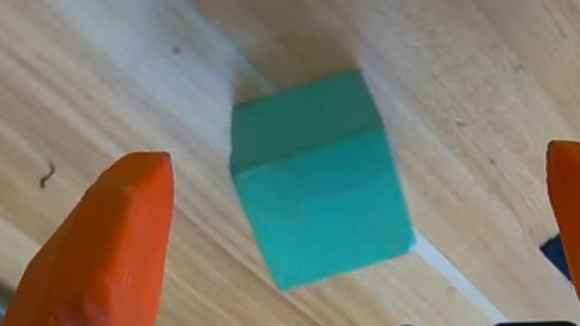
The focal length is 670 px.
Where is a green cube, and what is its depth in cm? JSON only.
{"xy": [318, 176], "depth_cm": 16.9}
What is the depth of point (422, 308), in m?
0.245
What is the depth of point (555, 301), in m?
0.250
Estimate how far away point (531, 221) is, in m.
0.233
